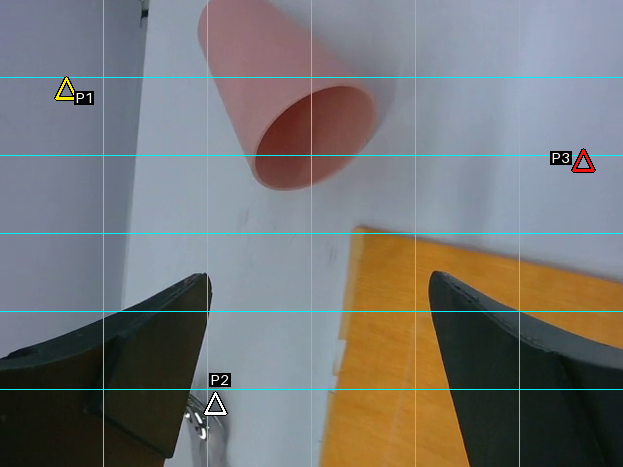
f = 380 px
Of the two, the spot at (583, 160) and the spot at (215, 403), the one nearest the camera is the spot at (583, 160).
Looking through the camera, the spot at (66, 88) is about 401 mm away.
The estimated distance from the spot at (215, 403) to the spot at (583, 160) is 346 mm.
